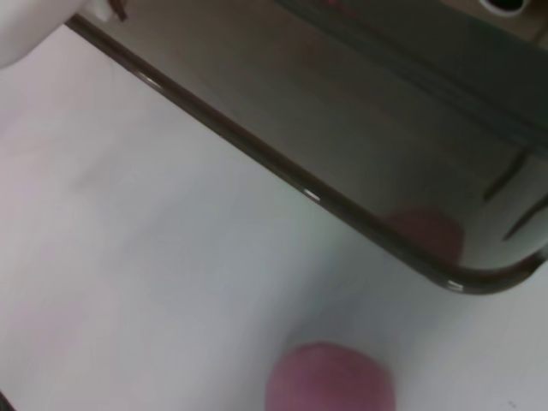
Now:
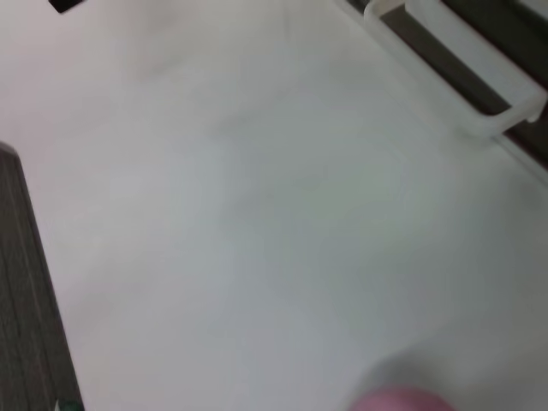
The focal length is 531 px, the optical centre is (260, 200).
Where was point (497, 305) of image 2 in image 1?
[336, 269]
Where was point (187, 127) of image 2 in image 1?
[47, 187]
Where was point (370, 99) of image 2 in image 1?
[202, 126]
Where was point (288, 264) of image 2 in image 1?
[177, 285]
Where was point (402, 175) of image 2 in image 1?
[245, 187]
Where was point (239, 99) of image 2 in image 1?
[88, 150]
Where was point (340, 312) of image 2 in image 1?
[229, 310]
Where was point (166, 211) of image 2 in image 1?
[57, 271]
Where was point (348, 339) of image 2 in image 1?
[241, 329]
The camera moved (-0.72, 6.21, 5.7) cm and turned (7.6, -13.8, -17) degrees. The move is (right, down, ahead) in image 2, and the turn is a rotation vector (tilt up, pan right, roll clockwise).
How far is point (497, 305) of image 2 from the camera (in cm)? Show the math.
In image 1: (336, 269)
Lens distortion: small
With the camera's turn undone = (336, 269) rotated by (-7.6, 13.8, 17) degrees = (439, 390)
Parallax in y = 390 - 305 = 85 px
Pixels from centre = 390 - 200 = 190 px
Depth = (focal length · move down - pixels from centre · move ahead) / parallax = (531 · 6.21 - 190 · 5.7) / 85 = (3297.51 - 1083) / 85 = 2214.51 / 85 = 26.1 cm
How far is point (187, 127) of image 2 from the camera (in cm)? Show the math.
In image 1: (47, 187)
Lens distortion: small
With the camera's turn undone = (47, 187) rotated by (-7.6, 13.8, 17) degrees = (185, 216)
Parallax in y = 216 - 127 = 89 px
Pixels from centre = 216 - 200 = 16 px
Depth = (focal length · move down - pixels from centre · move ahead) / parallax = (531 · 6.21 - 16 · 5.7) / 89 = (3297.51 - 91.2) / 89 = 3206.31 / 89 = 36.0 cm
